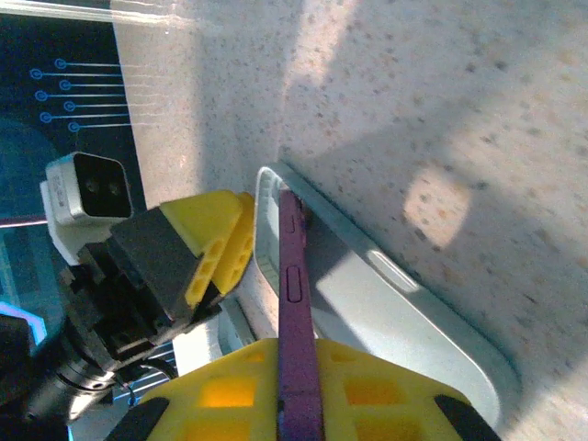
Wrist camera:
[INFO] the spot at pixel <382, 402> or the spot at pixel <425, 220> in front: The spot at pixel <382, 402>.
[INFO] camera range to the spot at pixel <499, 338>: 0.105 m.
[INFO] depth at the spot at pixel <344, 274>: 0.153 m.
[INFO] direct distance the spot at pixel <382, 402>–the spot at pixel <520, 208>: 0.061 m.
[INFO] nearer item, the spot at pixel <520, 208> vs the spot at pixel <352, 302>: The spot at pixel <520, 208>.
